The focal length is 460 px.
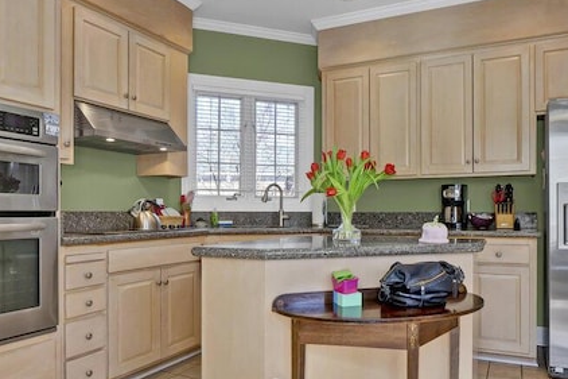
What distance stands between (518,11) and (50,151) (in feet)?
11.0

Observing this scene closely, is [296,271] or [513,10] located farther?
[513,10]

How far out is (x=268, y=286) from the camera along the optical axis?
1.78 metres

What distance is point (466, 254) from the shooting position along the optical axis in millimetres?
2059

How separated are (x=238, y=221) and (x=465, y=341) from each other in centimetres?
259

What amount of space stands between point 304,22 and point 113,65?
1.79 meters

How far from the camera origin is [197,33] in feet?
13.9

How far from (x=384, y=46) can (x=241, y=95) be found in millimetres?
1373

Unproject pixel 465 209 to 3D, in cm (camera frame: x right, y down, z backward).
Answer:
(156, 17, -381)

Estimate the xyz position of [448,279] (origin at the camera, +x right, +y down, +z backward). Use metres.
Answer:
(0.64, 0.35, -1.71)

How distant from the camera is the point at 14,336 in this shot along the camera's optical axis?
91.0 inches

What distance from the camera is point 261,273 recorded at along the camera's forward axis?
5.84 ft

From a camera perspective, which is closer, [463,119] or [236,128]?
[463,119]

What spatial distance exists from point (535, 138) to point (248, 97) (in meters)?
2.52

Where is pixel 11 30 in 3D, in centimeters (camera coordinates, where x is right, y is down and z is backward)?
(-134, -78, -244)

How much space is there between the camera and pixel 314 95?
4.53m

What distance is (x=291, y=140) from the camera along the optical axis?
4.52m

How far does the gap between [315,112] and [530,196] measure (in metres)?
2.11

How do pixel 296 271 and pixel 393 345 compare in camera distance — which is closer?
pixel 393 345

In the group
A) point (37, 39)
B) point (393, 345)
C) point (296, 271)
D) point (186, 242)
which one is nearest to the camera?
point (393, 345)

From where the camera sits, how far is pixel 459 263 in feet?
6.77

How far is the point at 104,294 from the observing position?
9.24ft

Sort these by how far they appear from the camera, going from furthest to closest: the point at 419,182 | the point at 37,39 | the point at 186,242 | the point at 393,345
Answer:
the point at 419,182, the point at 186,242, the point at 37,39, the point at 393,345
